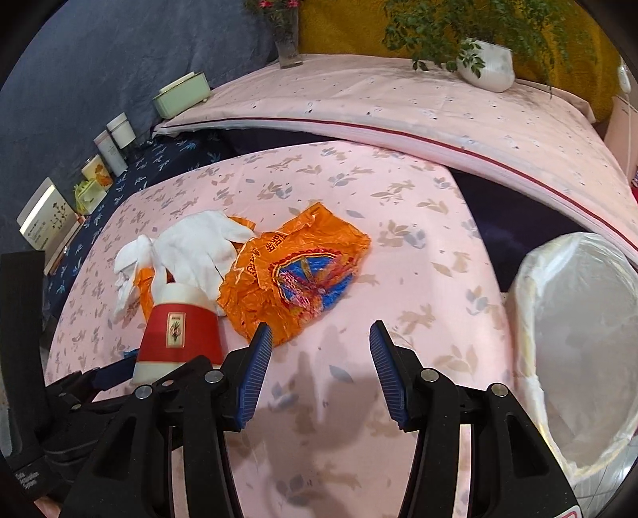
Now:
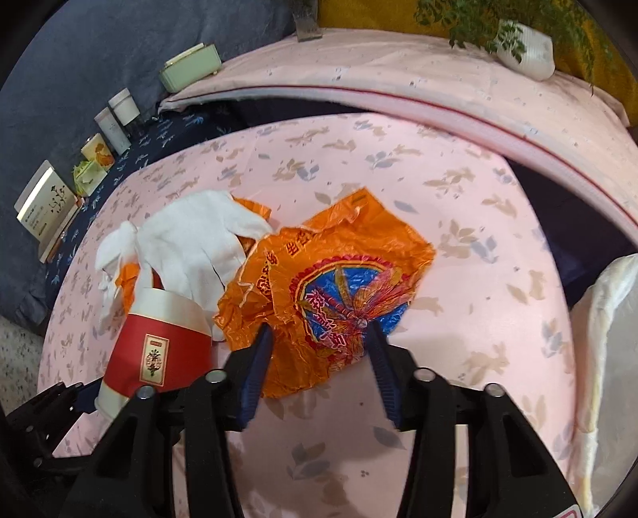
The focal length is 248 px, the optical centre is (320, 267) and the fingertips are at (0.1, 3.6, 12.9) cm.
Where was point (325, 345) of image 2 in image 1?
[295, 304]
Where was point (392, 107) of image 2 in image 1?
[353, 135]
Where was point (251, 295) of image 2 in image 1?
[242, 275]
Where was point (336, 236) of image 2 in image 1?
[300, 237]
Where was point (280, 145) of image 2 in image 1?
[263, 171]
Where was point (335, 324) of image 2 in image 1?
[302, 292]
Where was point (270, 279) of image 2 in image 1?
[255, 264]
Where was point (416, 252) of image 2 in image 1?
[356, 241]
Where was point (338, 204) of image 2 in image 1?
[301, 214]
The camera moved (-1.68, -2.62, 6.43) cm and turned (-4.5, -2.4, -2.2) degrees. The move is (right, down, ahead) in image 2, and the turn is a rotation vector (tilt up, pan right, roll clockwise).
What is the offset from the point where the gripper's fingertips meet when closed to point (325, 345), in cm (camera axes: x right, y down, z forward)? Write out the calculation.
Match in image 1: (295, 304)
Lens distortion: small
Without the rotation = (295, 304) rotated by (4.5, 2.4, 2.2) degrees = (305, 283)
Shift in y = 283 - 345 = -62 px
Pixels from centre = 283 - 267 = 16 px
Depth = (focal length * move down - pixels from centre * move ahead) / shift = (248 * (-2.62) - 16 * 6.43) / (-62) = (-649.76 - 102.88) / (-62) = -752.64 / (-62) = 12.1 cm
Right of the camera = (x - centre x) * depth / focal length = (325 - 320) * 12.1 / 248 = 0.2 cm
Down from the camera = (y - centre y) * depth / focal length = (345 - 267) * 12.1 / 248 = 3.8 cm
From the fingertips = (right, down, depth) - fingertips = (0.2, 3.8, 12.1) - (0.1, 3.6, 12.9) = (0.1, 0.2, -0.8) cm
Between the fingers? yes
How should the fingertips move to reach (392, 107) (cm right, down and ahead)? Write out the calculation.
Match in image 1: (353, 135)
Lens distortion: too large to triangulate
Depth: about 23.9 cm
Right of the camera: about 8.5 cm
Down from the camera: about -18.9 cm
From the fingertips = (right, down, depth) - fingertips = (8.5, -18.9, 23.9) - (0.1, 3.6, 12.9) = (8.4, -22.5, 11.0) cm
Between the fingers? no
